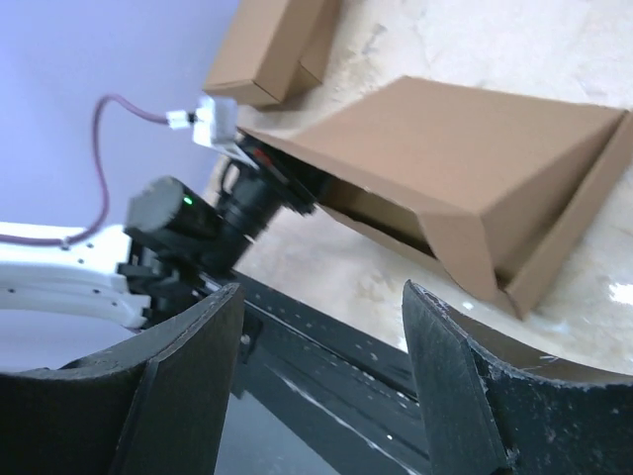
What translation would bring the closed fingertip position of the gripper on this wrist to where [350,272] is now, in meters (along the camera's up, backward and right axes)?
(-0.021, -0.366, 0.036)

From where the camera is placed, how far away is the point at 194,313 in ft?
0.356

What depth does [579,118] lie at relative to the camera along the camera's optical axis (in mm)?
319

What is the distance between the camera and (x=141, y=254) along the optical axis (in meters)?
0.405

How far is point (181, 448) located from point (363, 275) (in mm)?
423

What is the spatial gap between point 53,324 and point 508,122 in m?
0.839

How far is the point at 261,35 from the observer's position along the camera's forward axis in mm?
624

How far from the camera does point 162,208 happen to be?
1.109ft

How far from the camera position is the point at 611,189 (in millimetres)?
342

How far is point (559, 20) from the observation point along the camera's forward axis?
0.428 m

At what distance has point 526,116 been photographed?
33.8 centimetres

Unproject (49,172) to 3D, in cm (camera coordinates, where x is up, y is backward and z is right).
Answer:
(12.7, -69.1, -49.3)

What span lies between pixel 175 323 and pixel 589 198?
13.47 inches

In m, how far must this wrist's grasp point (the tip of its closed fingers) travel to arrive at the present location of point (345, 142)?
0.242

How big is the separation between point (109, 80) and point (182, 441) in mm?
817

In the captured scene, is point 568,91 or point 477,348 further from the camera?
point 568,91

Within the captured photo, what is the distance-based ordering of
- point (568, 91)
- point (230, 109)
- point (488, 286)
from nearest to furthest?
point (488, 286)
point (230, 109)
point (568, 91)

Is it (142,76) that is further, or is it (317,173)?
(142,76)

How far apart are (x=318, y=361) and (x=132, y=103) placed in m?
0.619

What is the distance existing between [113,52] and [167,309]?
1.694ft

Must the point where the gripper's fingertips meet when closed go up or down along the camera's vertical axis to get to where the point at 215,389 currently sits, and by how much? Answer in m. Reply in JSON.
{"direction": "down", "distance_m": 0.024}

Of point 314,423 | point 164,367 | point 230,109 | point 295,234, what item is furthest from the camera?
point 295,234

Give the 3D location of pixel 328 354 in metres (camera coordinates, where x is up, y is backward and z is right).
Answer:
(-0.141, -0.495, 0.006)

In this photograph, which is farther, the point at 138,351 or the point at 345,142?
the point at 345,142

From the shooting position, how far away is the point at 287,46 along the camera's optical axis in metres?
0.620

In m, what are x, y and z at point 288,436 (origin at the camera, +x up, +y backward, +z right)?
(-0.247, -0.495, -0.046)

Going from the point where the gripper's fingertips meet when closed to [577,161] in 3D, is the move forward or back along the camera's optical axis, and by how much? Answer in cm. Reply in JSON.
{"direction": "forward", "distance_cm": 14.2}
